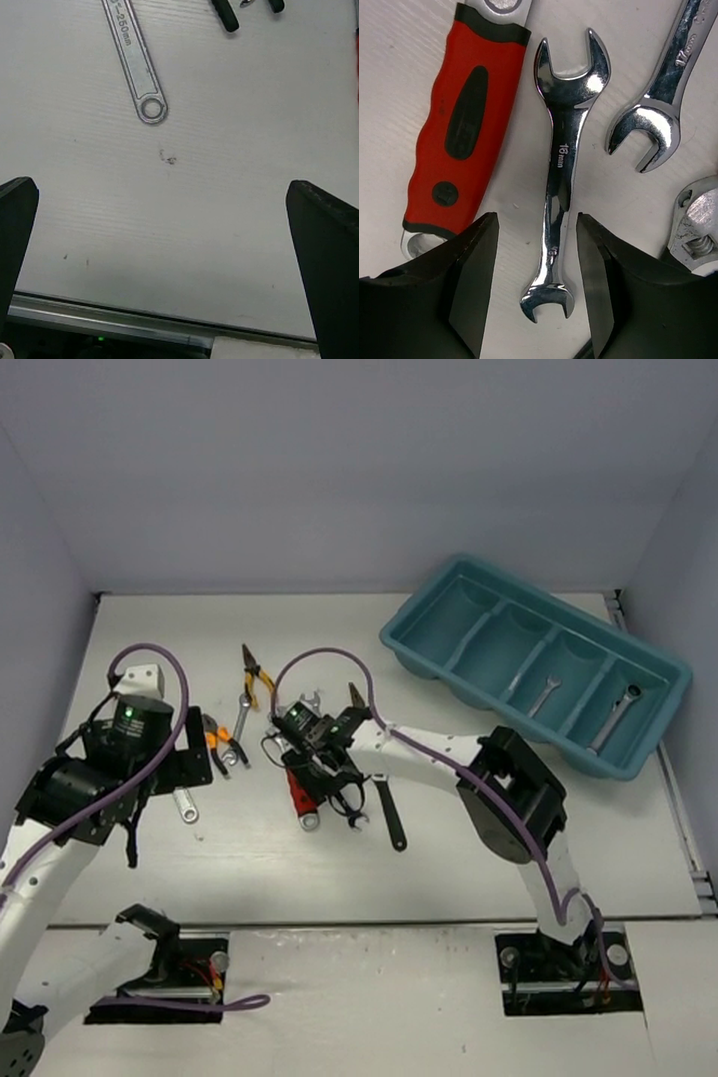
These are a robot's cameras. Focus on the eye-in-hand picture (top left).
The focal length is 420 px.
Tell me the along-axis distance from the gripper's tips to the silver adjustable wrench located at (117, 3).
About 225 mm.
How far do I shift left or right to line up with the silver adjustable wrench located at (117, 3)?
Left by 44 mm.
